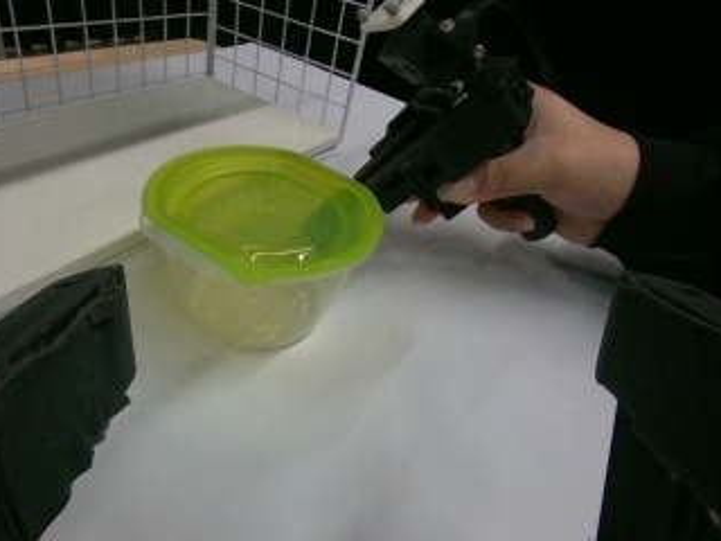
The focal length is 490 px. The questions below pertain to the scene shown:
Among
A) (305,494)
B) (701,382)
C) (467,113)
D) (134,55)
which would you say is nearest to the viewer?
(701,382)

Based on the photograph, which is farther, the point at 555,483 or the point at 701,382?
the point at 555,483

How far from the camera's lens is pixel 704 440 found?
71 mm

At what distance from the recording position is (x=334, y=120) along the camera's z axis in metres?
0.47

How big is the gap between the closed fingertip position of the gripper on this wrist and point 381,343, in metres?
0.14

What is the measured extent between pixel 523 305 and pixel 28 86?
0.42m

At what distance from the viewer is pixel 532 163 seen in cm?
26.3

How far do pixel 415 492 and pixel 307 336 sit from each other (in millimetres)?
88

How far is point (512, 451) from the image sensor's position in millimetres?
221

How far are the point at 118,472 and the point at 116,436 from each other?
15mm

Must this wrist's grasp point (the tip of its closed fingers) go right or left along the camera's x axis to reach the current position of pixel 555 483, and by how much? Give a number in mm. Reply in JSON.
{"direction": "right", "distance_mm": 82}

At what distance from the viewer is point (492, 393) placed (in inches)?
9.69

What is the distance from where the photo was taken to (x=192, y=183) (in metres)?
0.22

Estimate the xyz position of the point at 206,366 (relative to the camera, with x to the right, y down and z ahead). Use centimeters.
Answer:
(-6.9, 4.3, 21.4)

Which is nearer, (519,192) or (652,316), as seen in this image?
(652,316)

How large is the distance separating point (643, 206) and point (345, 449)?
205 mm

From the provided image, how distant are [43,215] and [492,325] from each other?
0.25 metres

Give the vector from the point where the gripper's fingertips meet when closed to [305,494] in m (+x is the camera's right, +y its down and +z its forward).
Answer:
(-0.021, 0.076, 0.067)

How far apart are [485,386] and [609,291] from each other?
0.506ft

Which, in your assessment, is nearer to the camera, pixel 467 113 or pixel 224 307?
pixel 224 307

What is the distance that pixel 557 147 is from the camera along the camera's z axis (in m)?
0.26

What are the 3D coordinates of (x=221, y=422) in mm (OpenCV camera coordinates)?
(-57, 62, 195)

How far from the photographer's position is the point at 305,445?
0.646 ft

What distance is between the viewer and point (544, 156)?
262 millimetres

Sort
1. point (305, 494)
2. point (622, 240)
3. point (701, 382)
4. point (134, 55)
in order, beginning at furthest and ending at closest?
point (134, 55) → point (622, 240) → point (305, 494) → point (701, 382)

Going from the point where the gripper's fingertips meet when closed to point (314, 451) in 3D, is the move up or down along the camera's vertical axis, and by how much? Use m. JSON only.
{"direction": "down", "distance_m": 0.065}

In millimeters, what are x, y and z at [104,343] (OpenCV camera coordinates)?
(-42, 12, 77)
